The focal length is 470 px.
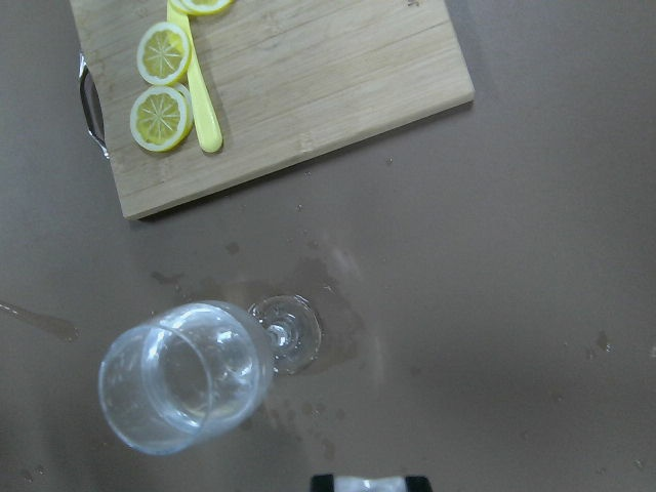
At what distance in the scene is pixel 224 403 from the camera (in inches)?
9.51

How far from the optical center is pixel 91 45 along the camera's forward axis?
455 millimetres

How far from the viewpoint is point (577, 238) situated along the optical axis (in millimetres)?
370

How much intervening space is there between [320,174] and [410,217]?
88mm

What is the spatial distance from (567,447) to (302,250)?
0.26m

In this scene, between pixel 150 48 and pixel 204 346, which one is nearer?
pixel 204 346

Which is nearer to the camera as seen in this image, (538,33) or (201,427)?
(201,427)

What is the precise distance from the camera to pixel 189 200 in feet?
1.44

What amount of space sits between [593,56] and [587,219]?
12.9 centimetres

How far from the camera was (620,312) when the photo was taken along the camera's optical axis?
361mm

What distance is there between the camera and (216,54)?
42.6 centimetres

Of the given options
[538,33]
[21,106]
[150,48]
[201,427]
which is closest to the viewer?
[201,427]

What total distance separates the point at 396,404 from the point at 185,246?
23.7 cm

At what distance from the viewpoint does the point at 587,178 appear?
1.214ft

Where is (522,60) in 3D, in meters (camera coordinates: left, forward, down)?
(-0.157, 0.384, -0.149)

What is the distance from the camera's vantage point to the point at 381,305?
0.40 meters

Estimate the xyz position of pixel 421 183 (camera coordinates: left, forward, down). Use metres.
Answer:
(-0.078, 0.398, -0.051)
